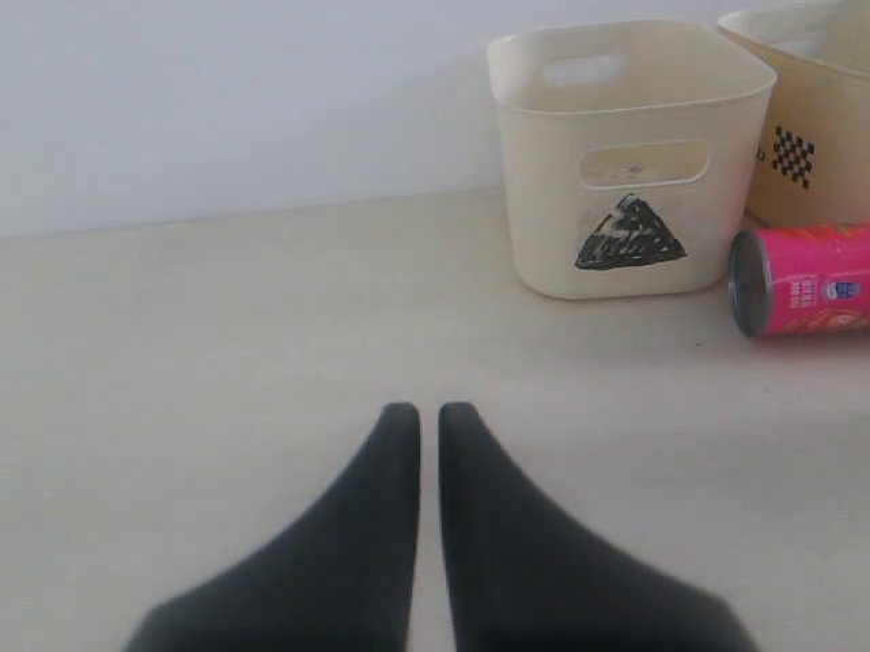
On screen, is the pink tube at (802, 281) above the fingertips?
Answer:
yes
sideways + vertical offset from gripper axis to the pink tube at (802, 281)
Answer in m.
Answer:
0.198 metres right / 0.049 metres down
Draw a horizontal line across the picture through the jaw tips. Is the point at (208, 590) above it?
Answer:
no
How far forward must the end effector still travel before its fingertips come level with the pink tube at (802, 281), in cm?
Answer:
24.2 centimetres
